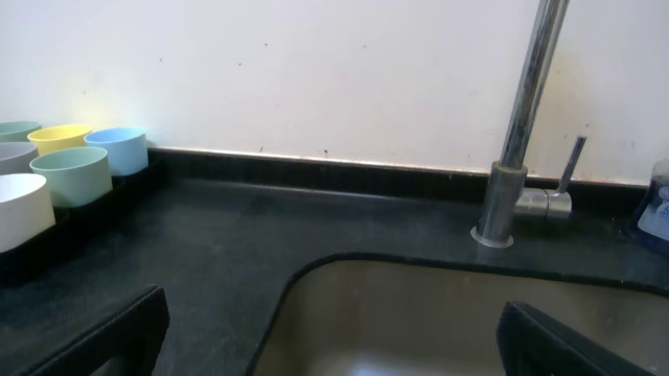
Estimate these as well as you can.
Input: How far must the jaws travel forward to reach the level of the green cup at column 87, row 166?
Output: Counting only the direction the gripper points, the green cup at column 87, row 166 is ahead of the jaw tips by 28 cm.
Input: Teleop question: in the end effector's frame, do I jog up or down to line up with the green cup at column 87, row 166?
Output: To aim directly at the green cup at column 87, row 166, the end effector must shift, in its own frame, down.
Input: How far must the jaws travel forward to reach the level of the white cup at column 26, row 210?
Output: Counting only the direction the gripper points, the white cup at column 26, row 210 is ahead of the jaw tips by 20 cm.
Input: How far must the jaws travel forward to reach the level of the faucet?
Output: Counting only the direction the gripper points, the faucet is ahead of the jaw tips by 25 cm.
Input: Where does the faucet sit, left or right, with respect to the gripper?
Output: To grasp the faucet, the jaws have to slide right.
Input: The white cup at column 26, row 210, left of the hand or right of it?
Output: With the gripper as reference, the white cup at column 26, row 210 sits to the left.
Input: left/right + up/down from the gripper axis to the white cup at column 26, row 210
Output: The in-plane displacement from the gripper axis to the white cup at column 26, row 210 amounts to 30 cm to the left and 9 cm down.
